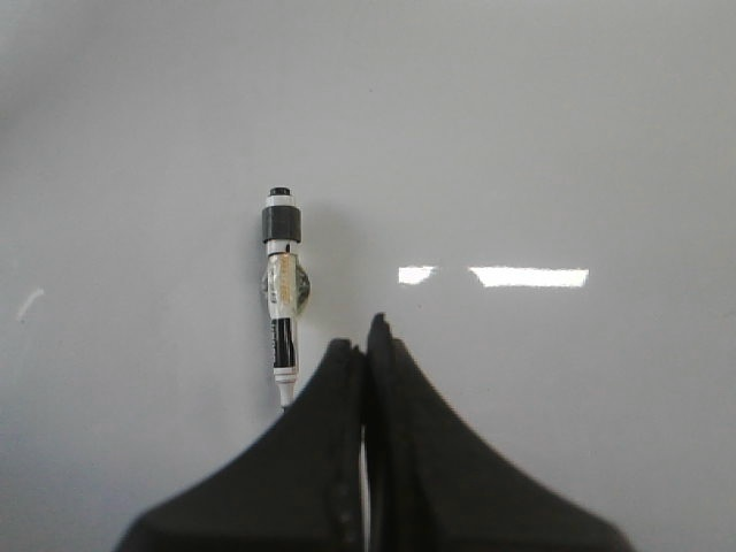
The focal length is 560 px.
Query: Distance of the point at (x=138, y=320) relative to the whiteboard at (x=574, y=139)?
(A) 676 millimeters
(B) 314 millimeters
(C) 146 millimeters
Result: B
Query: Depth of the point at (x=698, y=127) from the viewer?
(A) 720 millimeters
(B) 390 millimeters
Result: B
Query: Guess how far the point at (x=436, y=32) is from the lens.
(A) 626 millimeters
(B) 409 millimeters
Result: B
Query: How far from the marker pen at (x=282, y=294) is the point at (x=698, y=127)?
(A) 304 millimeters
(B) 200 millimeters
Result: A
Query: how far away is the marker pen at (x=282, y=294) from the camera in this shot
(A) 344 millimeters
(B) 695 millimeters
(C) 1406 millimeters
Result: A
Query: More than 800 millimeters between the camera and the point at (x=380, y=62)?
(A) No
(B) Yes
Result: A
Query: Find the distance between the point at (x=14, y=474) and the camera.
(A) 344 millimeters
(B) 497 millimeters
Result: A
